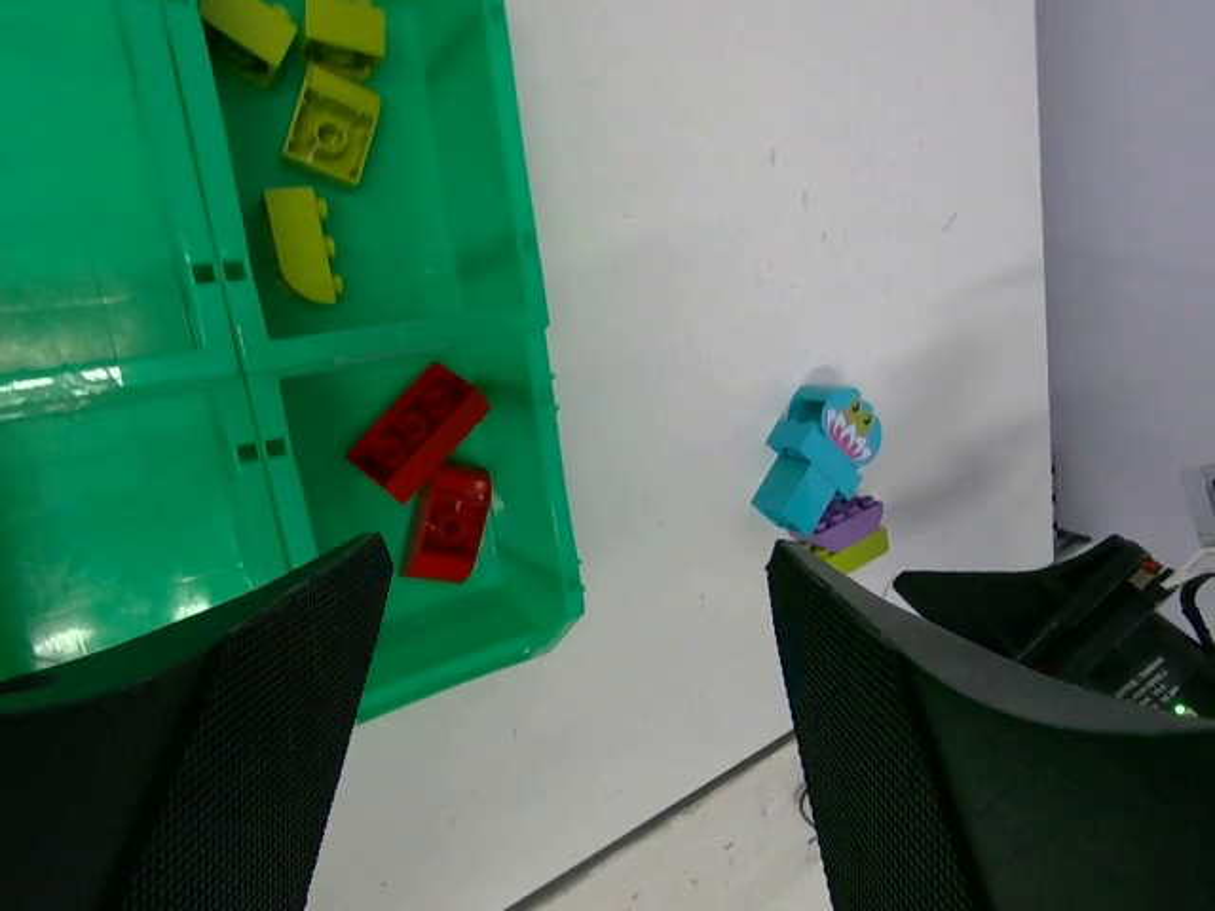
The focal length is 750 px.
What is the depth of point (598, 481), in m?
0.435
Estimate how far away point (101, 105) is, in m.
0.290
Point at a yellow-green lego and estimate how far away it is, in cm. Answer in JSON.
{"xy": [297, 213], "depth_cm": 30.0}
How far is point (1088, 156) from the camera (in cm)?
59.9
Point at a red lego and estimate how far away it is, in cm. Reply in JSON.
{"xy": [428, 422], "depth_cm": 35.1}
